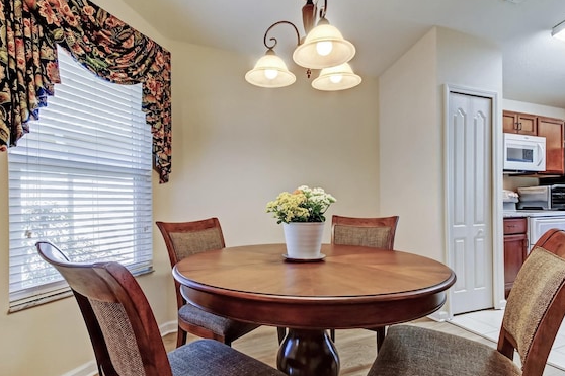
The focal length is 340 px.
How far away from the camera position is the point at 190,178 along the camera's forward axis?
2823mm

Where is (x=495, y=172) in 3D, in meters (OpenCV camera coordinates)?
(1.98, -0.14, 3.22)

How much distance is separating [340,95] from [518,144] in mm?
2148

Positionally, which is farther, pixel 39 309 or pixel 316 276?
pixel 39 309

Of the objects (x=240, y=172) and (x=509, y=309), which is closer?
(x=509, y=309)

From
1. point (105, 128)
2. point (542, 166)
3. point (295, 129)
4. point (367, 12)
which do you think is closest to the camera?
point (105, 128)

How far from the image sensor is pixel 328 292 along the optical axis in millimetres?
1030

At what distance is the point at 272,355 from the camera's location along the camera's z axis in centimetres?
229

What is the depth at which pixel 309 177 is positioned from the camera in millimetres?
3352

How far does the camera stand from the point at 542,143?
4.11m

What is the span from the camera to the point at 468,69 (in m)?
3.15

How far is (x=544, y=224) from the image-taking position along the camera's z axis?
140 inches

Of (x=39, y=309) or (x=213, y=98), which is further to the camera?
(x=213, y=98)

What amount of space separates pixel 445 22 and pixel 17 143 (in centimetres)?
323

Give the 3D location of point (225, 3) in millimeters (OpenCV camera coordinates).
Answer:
(-424, -1354, 2500)

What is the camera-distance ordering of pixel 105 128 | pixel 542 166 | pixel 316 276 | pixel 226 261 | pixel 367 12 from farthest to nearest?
pixel 542 166 > pixel 367 12 > pixel 105 128 > pixel 226 261 > pixel 316 276

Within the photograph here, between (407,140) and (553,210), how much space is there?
2.35 meters

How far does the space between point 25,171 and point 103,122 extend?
25.4 inches

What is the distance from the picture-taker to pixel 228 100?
2.99m

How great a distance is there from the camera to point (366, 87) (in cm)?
367

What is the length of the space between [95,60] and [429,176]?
2718mm

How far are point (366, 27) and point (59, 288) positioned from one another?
9.74 feet

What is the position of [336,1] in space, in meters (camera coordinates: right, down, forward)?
(0.41, -1.41, 2.61)
